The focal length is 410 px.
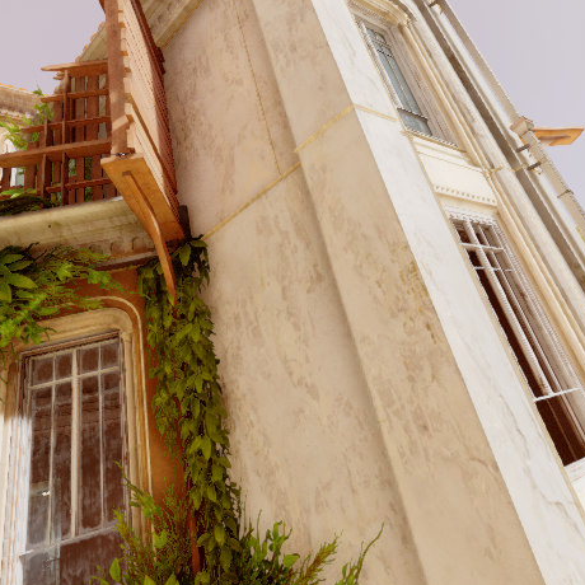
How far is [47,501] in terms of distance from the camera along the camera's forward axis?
2207 cm

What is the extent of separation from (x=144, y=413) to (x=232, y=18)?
5.07m

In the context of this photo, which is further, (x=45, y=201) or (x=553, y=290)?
(x=45, y=201)

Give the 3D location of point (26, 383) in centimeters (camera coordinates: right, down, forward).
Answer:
(-293, 100, 497)

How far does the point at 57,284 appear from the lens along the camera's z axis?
4.91 meters

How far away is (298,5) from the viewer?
4261 mm

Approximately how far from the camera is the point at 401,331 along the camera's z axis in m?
2.82

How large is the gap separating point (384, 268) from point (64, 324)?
388cm

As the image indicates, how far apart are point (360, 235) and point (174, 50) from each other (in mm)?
5117

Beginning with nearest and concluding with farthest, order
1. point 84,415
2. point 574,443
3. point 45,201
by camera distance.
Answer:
point 574,443 → point 45,201 → point 84,415

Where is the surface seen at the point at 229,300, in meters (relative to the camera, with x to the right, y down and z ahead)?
(-0.63, 0.08, 4.37)

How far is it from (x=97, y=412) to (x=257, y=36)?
7.75 m

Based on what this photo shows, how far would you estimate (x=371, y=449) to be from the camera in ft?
9.82

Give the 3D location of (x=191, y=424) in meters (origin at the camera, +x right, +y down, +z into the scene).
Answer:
(-0.93, 1.24, 4.07)

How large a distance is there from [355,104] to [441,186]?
1.32 metres

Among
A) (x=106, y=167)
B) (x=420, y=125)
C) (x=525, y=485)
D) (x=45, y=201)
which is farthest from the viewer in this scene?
(x=420, y=125)

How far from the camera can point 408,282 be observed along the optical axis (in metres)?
2.84

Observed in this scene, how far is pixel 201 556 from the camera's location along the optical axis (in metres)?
3.78

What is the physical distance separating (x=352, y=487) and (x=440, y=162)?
3425 millimetres

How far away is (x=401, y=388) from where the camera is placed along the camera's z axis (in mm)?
2754

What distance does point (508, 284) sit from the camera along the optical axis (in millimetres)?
4101

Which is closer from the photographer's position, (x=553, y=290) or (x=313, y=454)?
(x=313, y=454)

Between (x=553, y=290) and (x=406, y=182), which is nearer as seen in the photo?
(x=406, y=182)
